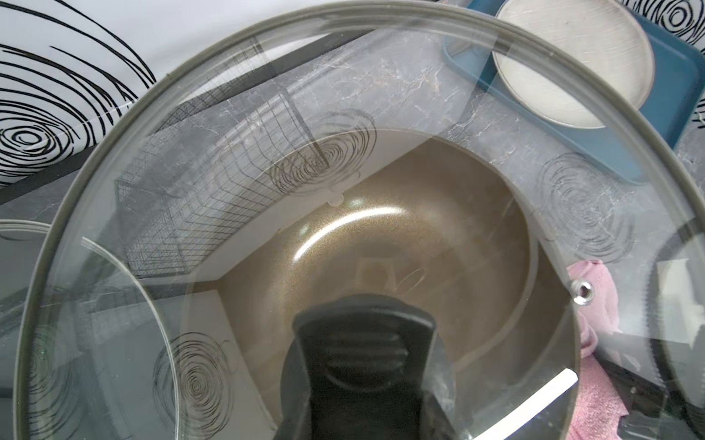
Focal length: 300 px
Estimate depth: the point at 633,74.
370 millimetres from the camera.

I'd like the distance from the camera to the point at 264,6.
Estimated at 363 millimetres.

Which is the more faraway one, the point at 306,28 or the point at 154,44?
the point at 154,44

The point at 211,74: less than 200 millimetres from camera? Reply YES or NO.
YES

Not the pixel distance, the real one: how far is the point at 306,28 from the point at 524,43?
Just about 100 millimetres.

